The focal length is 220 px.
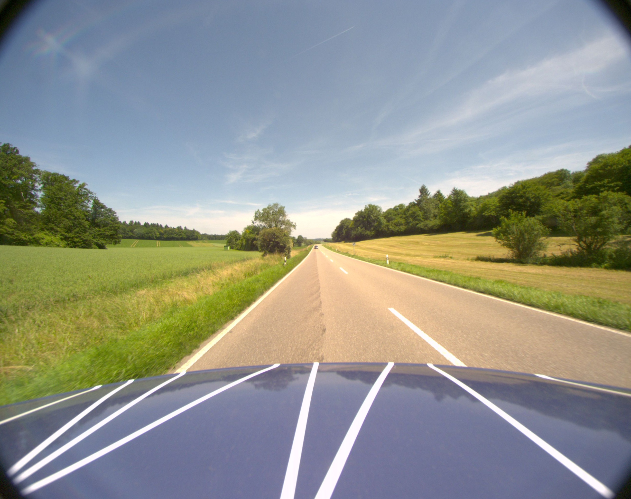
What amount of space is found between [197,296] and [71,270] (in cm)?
902

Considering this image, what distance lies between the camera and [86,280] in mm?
11774

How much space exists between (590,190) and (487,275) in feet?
182

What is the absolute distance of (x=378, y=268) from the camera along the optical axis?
18.0 meters

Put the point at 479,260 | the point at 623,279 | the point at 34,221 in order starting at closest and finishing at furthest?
the point at 623,279
the point at 479,260
the point at 34,221

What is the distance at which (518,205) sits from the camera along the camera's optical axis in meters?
61.9

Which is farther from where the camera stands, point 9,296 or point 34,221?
point 34,221

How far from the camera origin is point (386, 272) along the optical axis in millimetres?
15126

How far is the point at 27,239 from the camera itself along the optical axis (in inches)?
2589

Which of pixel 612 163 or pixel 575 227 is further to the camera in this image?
pixel 612 163

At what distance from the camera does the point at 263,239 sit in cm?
3636

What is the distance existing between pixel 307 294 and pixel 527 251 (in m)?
31.6

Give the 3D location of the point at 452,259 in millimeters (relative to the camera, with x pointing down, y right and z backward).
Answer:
(1190, 20894, -34093)

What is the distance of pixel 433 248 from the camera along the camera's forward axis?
59.4 metres

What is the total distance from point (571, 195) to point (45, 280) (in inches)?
3317

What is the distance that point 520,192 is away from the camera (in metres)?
62.2

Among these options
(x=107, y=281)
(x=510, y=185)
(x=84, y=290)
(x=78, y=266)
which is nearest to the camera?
(x=84, y=290)

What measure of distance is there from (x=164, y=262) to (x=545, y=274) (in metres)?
31.4

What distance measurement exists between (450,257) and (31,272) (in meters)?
45.2

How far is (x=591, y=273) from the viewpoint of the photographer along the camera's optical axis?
61.4ft

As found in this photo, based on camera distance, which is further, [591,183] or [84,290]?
[591,183]

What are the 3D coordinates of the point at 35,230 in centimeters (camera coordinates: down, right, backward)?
(-727, -9557, -7522)

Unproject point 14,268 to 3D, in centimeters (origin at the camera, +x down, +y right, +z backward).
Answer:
(92, -1669, -1223)
